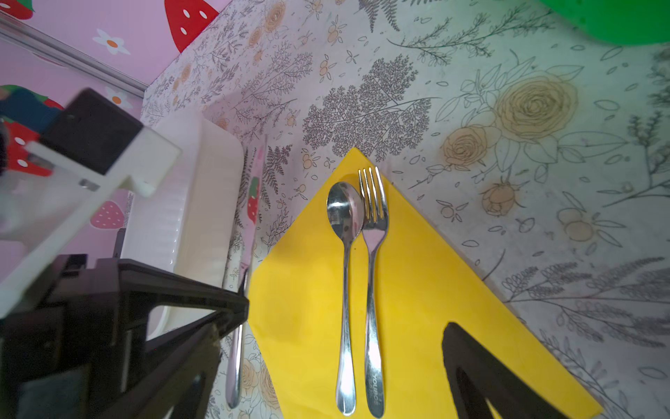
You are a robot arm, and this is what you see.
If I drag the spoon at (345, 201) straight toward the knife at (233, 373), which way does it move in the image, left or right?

left

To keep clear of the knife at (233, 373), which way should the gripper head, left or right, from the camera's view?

right

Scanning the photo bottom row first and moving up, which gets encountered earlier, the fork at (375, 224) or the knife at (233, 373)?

the knife

